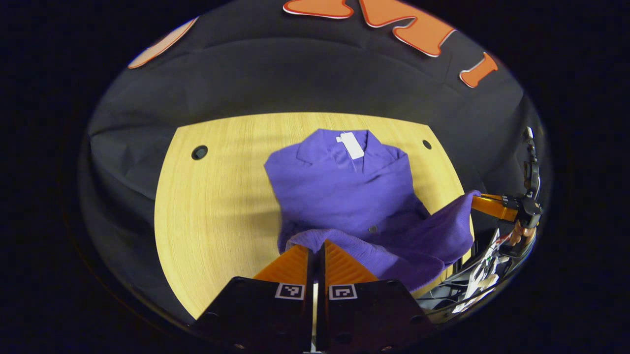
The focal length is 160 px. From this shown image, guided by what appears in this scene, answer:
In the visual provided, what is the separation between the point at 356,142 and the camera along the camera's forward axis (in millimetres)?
483

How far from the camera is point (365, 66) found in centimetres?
27.9

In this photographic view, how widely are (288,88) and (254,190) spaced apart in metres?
0.32

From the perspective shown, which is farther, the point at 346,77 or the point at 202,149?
the point at 202,149

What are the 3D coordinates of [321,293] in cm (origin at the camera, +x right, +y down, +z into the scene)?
(0.4, 7.2, 6.8)

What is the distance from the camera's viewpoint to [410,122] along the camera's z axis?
2.088ft

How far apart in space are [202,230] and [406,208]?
54.6 cm

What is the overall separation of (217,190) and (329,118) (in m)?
0.45

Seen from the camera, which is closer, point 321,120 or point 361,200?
point 361,200

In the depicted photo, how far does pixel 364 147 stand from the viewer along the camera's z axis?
48.1 centimetres

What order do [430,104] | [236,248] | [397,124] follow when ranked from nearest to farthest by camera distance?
[236,248], [430,104], [397,124]

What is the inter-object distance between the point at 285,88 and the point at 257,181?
0.953 ft

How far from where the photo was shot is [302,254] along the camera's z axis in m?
0.11

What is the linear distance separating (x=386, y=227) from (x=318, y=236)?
0.29 m

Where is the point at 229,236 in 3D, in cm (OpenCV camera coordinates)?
(-19.4, 14.1, 30.0)

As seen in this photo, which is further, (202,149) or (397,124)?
(397,124)

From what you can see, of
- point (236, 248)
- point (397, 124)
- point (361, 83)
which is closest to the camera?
point (236, 248)

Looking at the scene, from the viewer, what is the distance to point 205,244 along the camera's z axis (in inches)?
10.86

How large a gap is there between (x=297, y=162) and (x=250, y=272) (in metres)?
0.33

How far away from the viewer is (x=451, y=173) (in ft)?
1.77

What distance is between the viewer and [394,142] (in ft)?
1.75

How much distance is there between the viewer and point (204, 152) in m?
0.39

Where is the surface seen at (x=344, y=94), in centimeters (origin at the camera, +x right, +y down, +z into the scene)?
(8.8, -30.0, 40.6)
